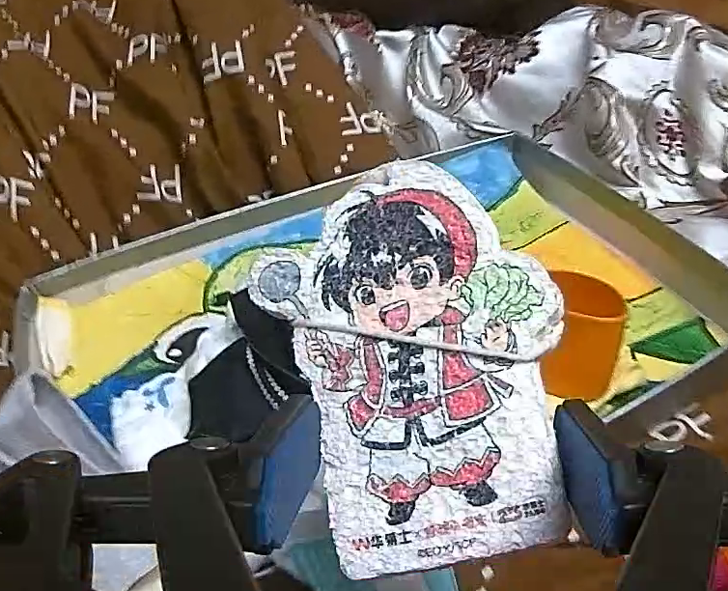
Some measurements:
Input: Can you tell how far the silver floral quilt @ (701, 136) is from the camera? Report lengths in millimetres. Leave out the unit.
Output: 501
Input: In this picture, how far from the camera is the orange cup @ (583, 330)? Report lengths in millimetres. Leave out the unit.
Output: 303
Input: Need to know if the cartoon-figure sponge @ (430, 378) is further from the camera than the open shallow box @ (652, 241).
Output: No.
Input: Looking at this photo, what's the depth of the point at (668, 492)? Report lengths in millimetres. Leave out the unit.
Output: 84
